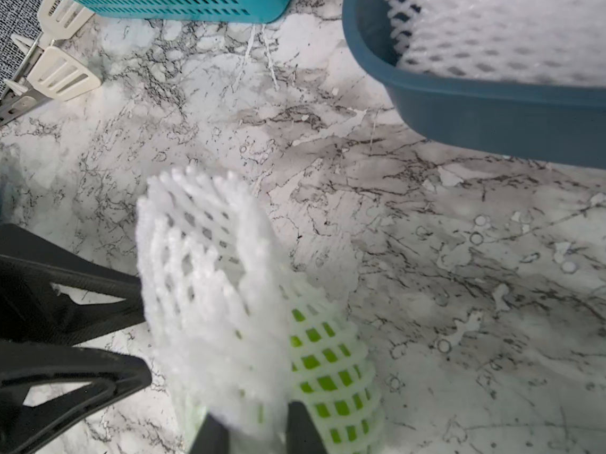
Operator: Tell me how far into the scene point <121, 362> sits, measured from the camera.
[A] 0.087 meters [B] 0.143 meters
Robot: [B] 0.143 meters
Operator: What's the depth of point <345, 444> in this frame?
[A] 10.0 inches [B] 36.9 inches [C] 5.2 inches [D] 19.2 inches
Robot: [C] 5.2 inches
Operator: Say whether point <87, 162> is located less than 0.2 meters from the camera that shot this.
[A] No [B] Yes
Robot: [A] No
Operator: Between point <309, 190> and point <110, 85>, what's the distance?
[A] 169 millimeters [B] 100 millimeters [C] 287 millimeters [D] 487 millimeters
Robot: [C] 287 millimeters
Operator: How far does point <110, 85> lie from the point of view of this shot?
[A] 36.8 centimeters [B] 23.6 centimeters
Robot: [A] 36.8 centimeters
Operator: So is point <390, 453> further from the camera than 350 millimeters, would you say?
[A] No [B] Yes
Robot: [A] No
